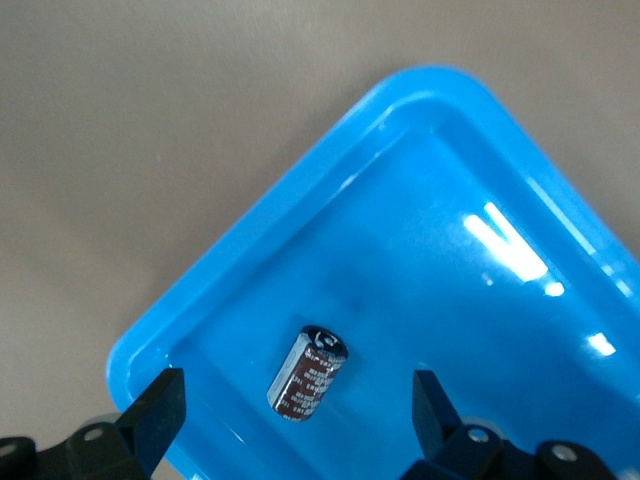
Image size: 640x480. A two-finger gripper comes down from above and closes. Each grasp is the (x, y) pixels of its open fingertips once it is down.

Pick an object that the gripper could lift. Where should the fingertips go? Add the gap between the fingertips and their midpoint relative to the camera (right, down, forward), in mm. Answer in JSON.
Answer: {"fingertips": [[271, 343], [346, 387]], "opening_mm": 52, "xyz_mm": [-8, 72, 229]}

